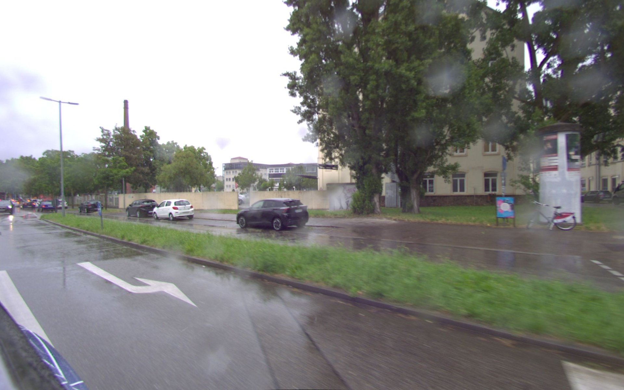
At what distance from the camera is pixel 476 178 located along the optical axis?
31527 millimetres

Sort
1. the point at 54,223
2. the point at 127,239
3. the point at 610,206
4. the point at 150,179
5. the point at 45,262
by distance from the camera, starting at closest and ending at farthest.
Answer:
the point at 45,262 < the point at 127,239 < the point at 54,223 < the point at 610,206 < the point at 150,179

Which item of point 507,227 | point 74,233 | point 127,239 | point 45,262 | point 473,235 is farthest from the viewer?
point 74,233

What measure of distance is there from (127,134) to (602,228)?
5590 cm

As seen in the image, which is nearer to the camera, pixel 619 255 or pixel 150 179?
pixel 619 255

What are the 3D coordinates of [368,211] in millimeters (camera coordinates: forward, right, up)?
(18703, 3516, -984)

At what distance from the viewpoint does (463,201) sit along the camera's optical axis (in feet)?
104

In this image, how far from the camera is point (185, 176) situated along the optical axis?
36607 millimetres

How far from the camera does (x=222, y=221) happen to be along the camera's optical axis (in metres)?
21.9

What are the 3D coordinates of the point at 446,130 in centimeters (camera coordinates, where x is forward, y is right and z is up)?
(1781, 763, 341)

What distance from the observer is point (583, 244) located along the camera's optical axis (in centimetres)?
959

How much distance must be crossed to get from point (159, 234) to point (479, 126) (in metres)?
15.7

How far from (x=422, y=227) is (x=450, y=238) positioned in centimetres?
316

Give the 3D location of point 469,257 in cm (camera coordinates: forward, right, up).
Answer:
(3141, 1570, -602)

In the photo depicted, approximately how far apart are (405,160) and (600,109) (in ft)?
45.0

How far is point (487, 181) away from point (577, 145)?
2017 cm

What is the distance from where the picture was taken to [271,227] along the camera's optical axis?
15.7 metres

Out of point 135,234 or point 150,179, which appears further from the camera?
point 150,179

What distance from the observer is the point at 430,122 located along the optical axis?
1869cm

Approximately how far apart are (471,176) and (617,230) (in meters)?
20.9

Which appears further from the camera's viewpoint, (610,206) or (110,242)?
(610,206)

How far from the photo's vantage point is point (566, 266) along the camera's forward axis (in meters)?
12.6

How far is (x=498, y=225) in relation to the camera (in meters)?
14.0
